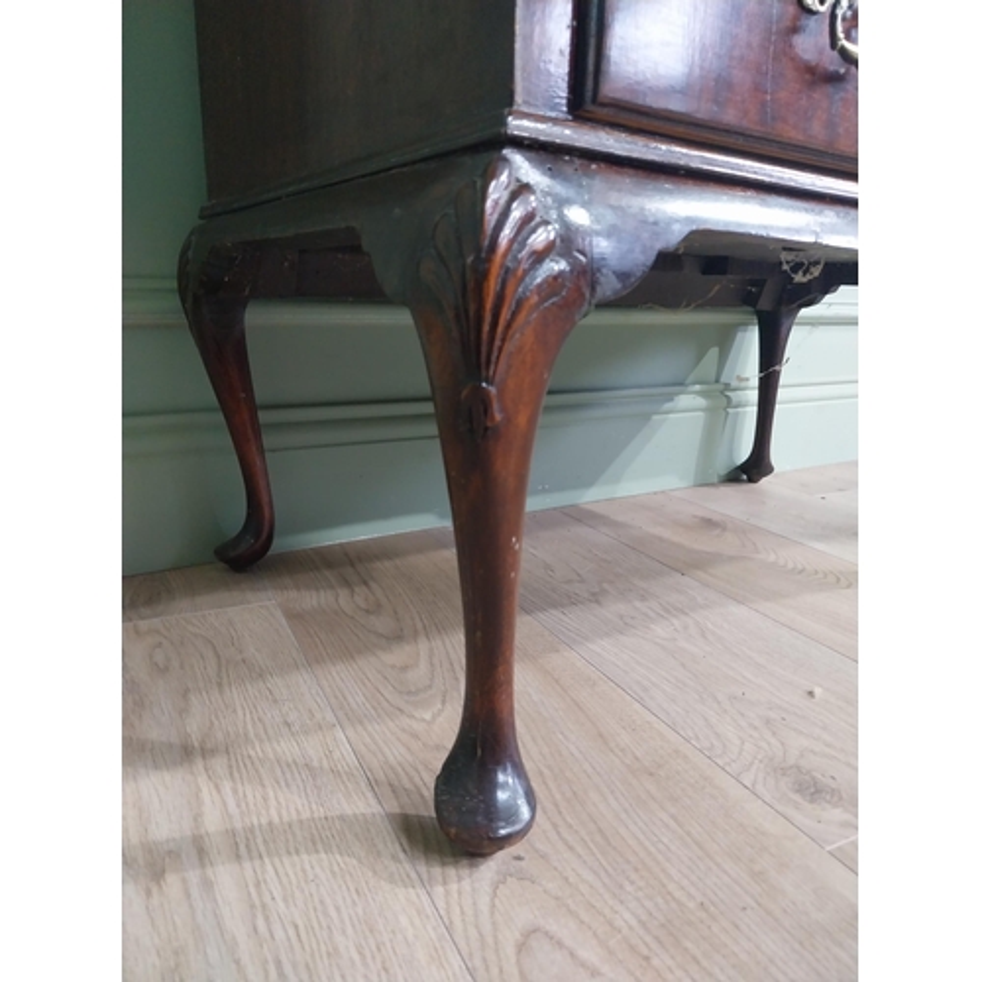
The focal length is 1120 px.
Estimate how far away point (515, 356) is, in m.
0.50
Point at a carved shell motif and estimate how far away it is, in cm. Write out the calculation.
Pixel: (493, 281)
Endpoints: (476, 436), (505, 158)
Size in pixels = sqrt((505 - 476)**2 + (436 - 158)**2) = 280 px
True size ~ 12.4 cm
Depth = focal length * true size / size in pixels = 1120 * 12.4 / 280 = 49.6 cm
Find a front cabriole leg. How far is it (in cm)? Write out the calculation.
Pixel: (488, 458)
Endpoints: (482, 853), (499, 158)
Size in pixels = sqrt((499 - 482)**2 + (853 - 158)**2) = 695 px
True size ~ 31.5 cm
Depth = focal length * true size / size in pixels = 1120 * 31.5 / 695 = 50.8 cm
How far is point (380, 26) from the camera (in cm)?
55.9
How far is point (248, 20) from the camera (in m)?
0.70
